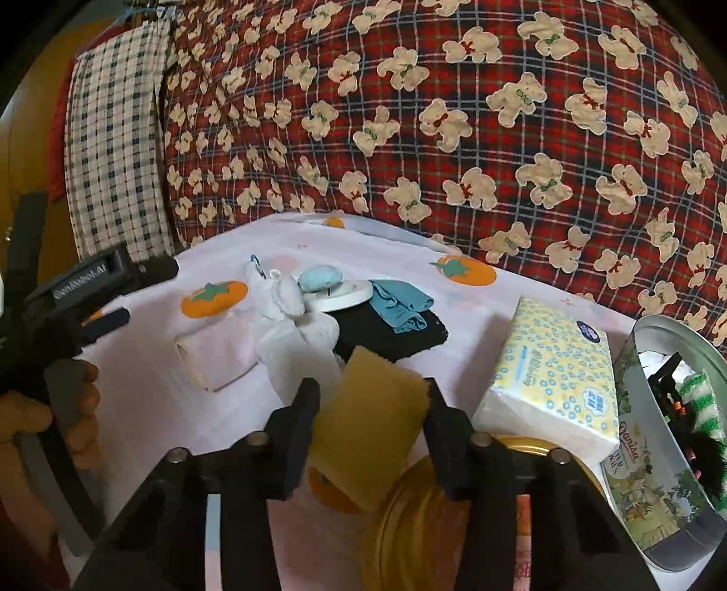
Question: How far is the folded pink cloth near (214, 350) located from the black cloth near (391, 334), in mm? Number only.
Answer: 137

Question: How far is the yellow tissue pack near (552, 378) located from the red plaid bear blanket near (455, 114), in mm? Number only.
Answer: 323

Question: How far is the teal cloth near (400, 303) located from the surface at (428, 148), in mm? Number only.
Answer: 237

